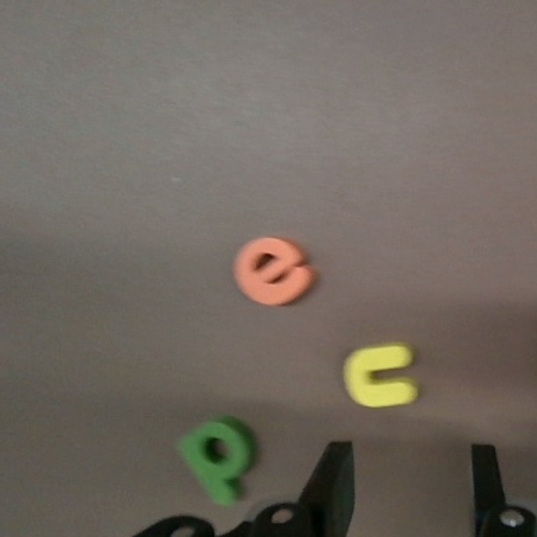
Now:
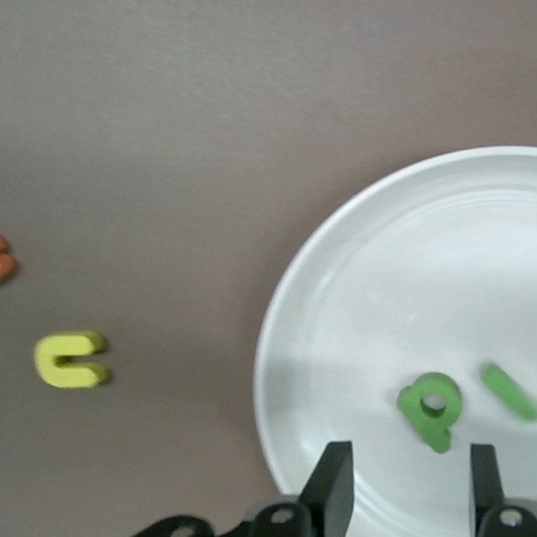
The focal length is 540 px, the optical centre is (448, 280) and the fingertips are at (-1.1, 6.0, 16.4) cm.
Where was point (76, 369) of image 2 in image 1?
[390, 384]
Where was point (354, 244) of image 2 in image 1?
out of view
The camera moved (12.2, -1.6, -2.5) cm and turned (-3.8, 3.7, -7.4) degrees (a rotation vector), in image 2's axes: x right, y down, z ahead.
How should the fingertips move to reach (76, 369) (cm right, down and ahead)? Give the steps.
In image 1: (390, 384)
Lens distortion: small
Corrected for the turn = (390, 384) rotated by (3.8, -3.7, 7.4) degrees = (345, 338)
Disparity in x = 345 - 76 = 269 px
Pixels from centre = 345 - 448 = -103 px
Depth = (focal length * move right - pixels from centre * move ahead) / disparity = (540 * 12.2 - (-103) * (-2.5)) / 269 = (6588 - 257.5) / 269 = 6330.5 / 269 = 23.5 cm
Right of the camera ≈ -16.4 cm
Down from the camera ≈ 3.9 cm
From the fingertips = (right, down, depth) - fingertips = (-16.4, 3.9, 23.5) - (-1.1, 6.0, 16.4) = (-15.3, -2.1, 7.1) cm
Would the fingertips close on that exact spot? no
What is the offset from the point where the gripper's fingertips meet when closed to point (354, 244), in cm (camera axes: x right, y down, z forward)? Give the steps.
In image 1: out of view, so can't triangulate
Estimated depth ≈ 21.2 cm
Right of the camera = (x - centre x) * depth / focal length = (354 - 448) * 21.2 / 540 = -3.7 cm
Down from the camera = (y - centre y) * depth / focal length = (244 - 280) * 21.2 / 540 = -1.4 cm
From the fingertips = (right, down, depth) - fingertips = (-3.7, -1.4, 21.2) - (-1.1, 6.0, 16.4) = (-2.6, -7.4, 4.8) cm
Would the fingertips close on that exact spot? no
